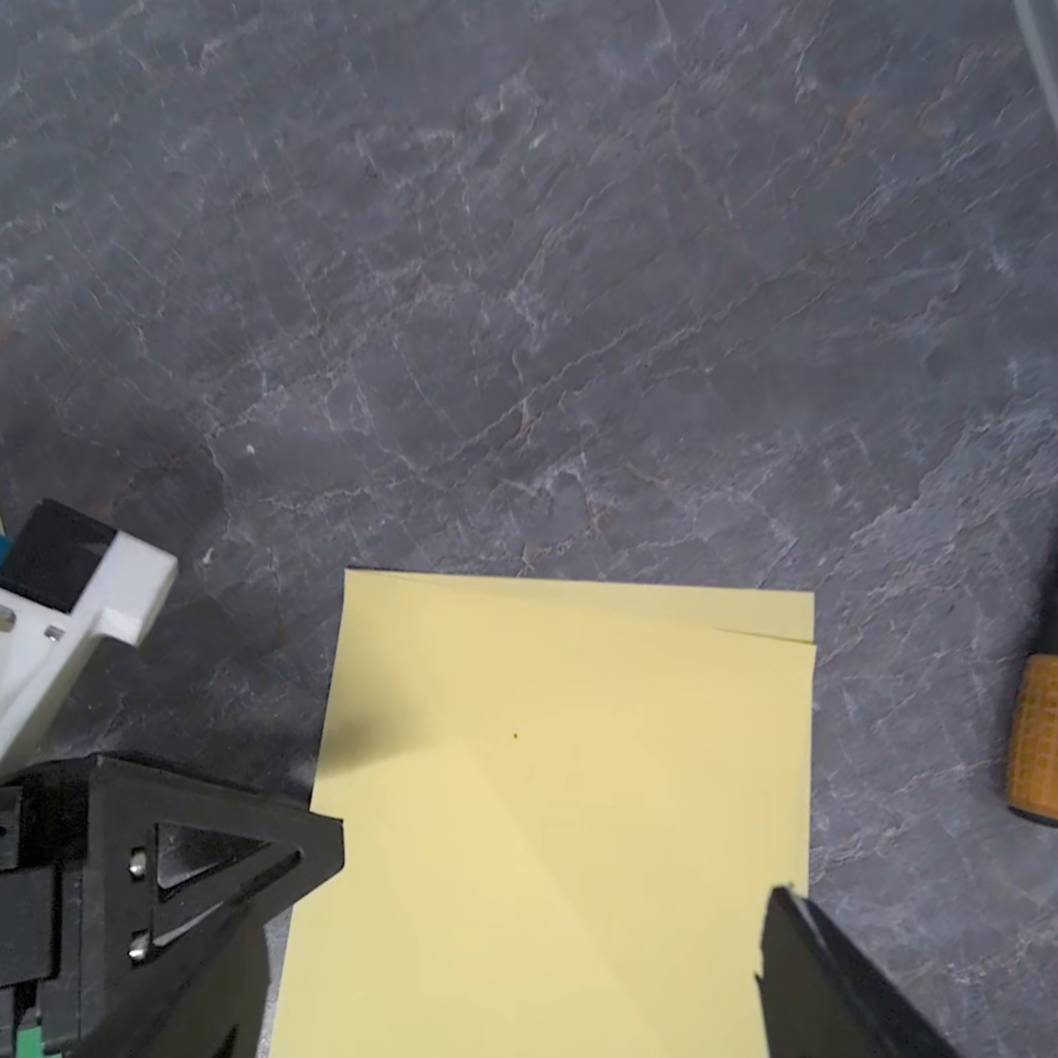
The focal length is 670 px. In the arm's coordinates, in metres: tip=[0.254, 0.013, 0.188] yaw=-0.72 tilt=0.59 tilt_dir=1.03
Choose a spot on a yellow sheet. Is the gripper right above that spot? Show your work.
Yellow sheet: at (565, 769)
Going straight down, the gripper lands at: (554, 769)
Error right in the image ≈ 0.004 m
Error up in the image ≈ 0.000 m
Image right, in the arm's axes = (cos(yaw), sin(yaw)) = (cos(-0.72), sin(-0.72)) = (0.752, -0.659)
Image up, in the arm's axes = (-sin(yaw), cos(yaw)) = (0.659, 0.752)
Move = error right × image right + error up × image up = 0.004 × (0.752, -0.659) + 0.000 × (0.659, 0.752) = (0.003, -0.003) m
New position = tip + move = (0.254, 0.013) + (0.003, -0.003) = (0.257, 0.010) m
Distance to move = √(0.003² + (-0.003)²) = 0.004 m
Lined up (within 0.02 m)? 0.004 < 0.02, so yes
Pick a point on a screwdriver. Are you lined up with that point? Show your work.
Screwdriver: at (1052, 736)
Going straight down, the gripper lands at: (554, 769)
Error right in the image ≈ 0.176 m
Error up in the image ≈ 0.018 m
Image right, in the arm's axes = (cos(yaw), sin(yaw)) = (cos(-0.72), sin(-0.72)) = (0.752, -0.659)
Image up, in the arm's axes = (-sin(yaw), cos(yaw)) = (0.659, 0.752)
Move = error right × image right + error up × image up = 0.176 × (0.752, -0.659) + 0.018 × (0.659, 0.752) = (0.144, -0.102) m
New position = tip + move = (0.254, 0.013) + (0.144, -0.102) = (0.398, -0.089) m
Distance to move = √(0.144² + (-0.102)²) = 0.176 m
Lined up (within 0.02 m)? 0.176 ≥ 0.02, so no
